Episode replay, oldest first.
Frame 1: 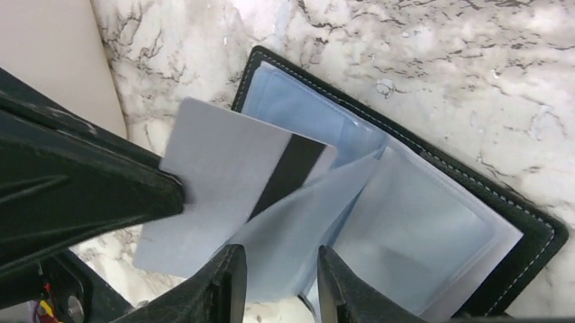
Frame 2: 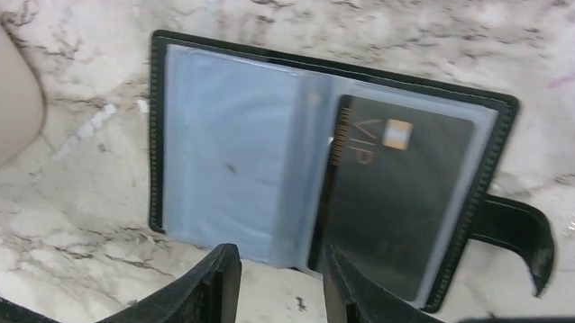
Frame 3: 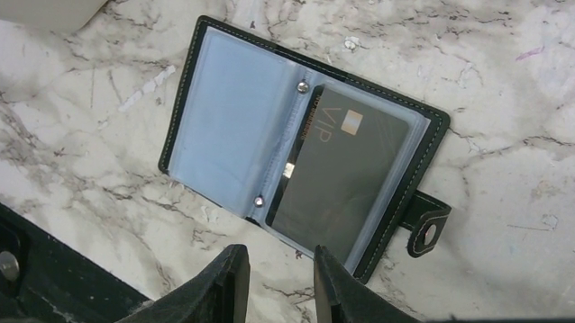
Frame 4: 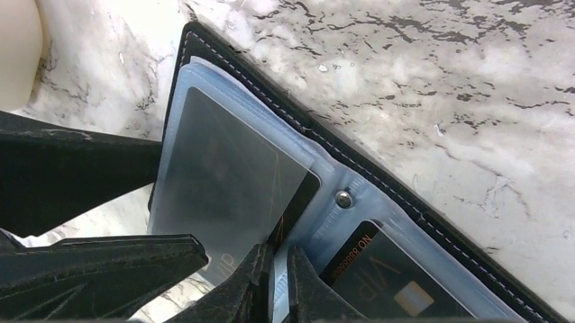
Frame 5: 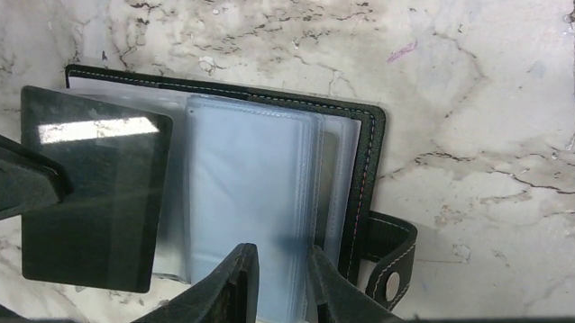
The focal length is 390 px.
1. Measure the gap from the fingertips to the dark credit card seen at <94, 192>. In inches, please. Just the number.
3.1
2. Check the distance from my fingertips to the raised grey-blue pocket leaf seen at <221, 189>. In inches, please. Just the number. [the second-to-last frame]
1.3
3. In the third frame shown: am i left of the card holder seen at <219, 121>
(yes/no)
No.
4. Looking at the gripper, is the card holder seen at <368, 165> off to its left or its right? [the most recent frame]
right
